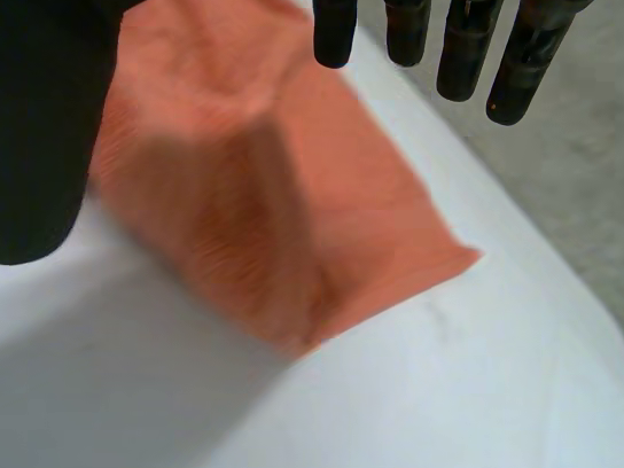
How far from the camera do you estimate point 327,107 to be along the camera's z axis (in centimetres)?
39.2

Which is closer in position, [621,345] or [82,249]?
[82,249]

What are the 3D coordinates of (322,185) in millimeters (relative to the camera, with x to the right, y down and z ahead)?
(8, -35, 319)

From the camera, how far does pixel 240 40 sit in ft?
1.143

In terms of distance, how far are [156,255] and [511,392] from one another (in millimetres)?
260

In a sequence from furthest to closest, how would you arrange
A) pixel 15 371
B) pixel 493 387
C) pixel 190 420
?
1. pixel 493 387
2. pixel 190 420
3. pixel 15 371

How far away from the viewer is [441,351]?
0.292 meters

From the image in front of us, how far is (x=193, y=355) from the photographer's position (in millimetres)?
184

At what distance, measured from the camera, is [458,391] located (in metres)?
0.279

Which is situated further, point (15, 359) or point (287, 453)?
point (287, 453)

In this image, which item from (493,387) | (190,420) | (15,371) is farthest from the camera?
(493,387)

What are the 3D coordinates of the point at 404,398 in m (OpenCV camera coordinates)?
(0.050, 0.089, 0.246)

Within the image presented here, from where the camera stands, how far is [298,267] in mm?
249

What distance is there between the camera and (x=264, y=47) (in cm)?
36.3

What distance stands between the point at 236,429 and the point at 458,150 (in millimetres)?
518

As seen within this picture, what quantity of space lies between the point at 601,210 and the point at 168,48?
0.565 m

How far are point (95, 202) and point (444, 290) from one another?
25.0 cm

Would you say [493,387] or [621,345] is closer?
[493,387]

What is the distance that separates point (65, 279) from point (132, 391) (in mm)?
49

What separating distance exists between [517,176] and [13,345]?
0.624 meters

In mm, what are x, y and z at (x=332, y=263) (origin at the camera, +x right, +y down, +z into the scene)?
(12, 18, 275)

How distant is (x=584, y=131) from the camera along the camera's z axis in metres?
0.567

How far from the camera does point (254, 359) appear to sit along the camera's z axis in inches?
7.89
